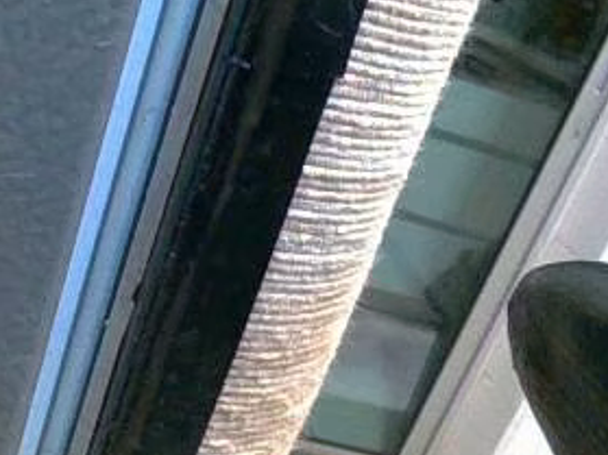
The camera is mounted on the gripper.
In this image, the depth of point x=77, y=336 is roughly 4.6 in.
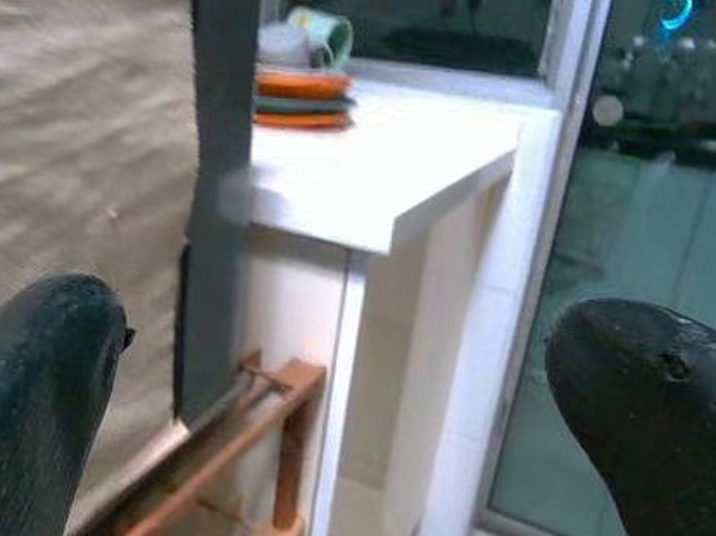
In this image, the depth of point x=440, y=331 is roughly 36.2 in.
